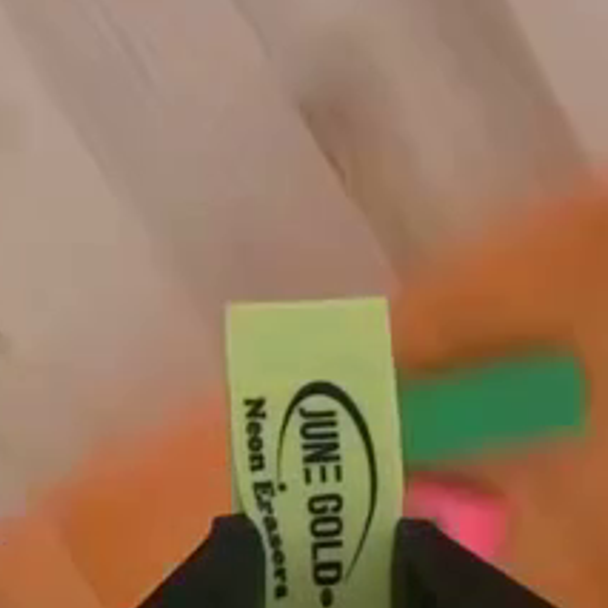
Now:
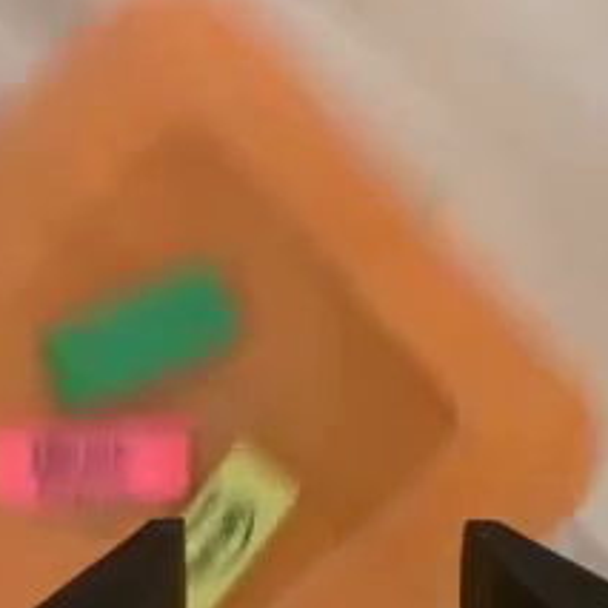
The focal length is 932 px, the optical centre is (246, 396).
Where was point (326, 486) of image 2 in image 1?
out of view
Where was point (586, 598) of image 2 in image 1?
on the gripper
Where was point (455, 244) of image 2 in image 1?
out of view
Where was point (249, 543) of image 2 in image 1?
out of view
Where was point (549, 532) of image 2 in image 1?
out of view
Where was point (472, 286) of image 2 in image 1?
out of view
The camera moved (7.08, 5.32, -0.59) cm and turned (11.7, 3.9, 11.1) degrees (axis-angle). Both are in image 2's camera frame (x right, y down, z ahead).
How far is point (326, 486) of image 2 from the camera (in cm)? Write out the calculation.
Same point in image 1: out of view, so can't triangulate
Estimated depth ≈ 22.8 cm
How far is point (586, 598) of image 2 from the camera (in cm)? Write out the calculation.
Same point in image 1: it moves with the camera, so can't triangulate
Estimated depth ≈ 8.3 cm
